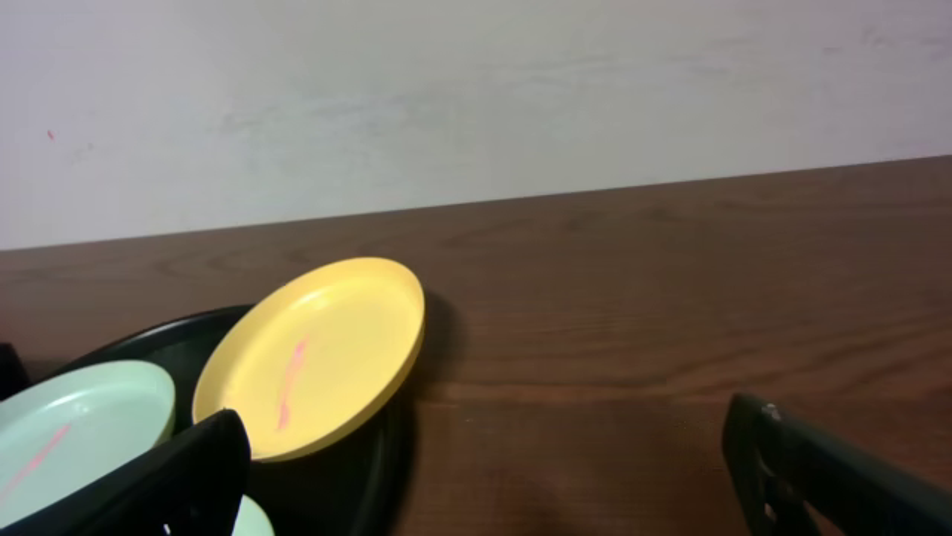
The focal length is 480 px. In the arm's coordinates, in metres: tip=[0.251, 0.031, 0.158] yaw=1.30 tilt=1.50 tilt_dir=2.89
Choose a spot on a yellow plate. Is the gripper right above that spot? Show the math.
Yellow plate: pixel (308, 365)
Spot straight below the gripper: below the picture
Error right in the picture ≈ -0.152 m
Error up in the picture ≈ 0.216 m
Picture right, in the arm's axes = (cos(yaw), sin(yaw)) = (cos(1.30), sin(1.30)) = (0.267, 0.964)
Picture up, in the arm's axes = (-sin(yaw), cos(yaw)) = (-0.964, 0.267)
Move = error right × picture right + error up × picture up = -0.152 × (0.267, 0.964) + 0.216 × (-0.964, 0.267) = (-0.249, -0.089) m
Target = tip + move = (0.251, 0.031) + (-0.249, -0.089) = (0.002, -0.058) m
Length of the move = √((-0.249)² + (-0.089)²) = 0.264 m
Lined up (within 0.02 m)? 0.264 ≥ 0.02, so no
